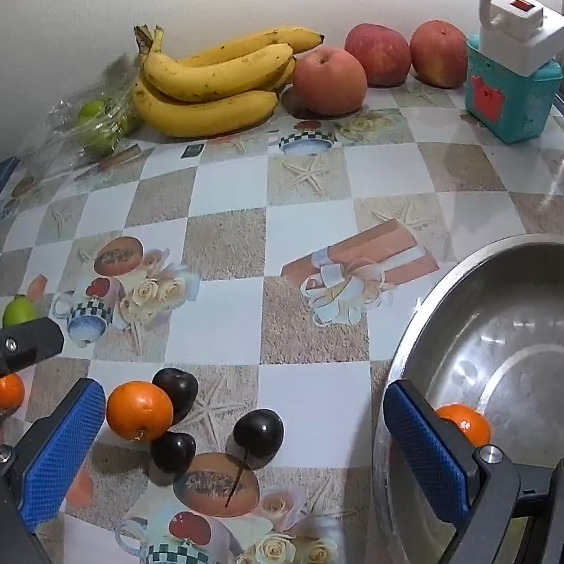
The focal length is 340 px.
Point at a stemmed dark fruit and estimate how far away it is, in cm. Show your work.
Position in the image: (182, 389)
Endpoints: (167, 367), (189, 411)
Size in pixels = sqrt((189 - 167)^2 + (411 - 367)^2) = 49 px
True size ≈ 2.9 cm
Distance from the camera = focal length * true size / size in pixels = 340 * 2.9 / 49 = 20.1 cm
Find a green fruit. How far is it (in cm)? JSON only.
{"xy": [20, 310], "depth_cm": 25.0}
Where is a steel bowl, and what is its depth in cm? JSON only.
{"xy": [534, 333], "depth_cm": 15.4}
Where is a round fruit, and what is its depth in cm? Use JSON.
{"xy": [139, 409], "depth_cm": 15.9}
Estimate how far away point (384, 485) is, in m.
0.123
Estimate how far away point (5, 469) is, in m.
0.059
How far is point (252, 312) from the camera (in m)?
0.220
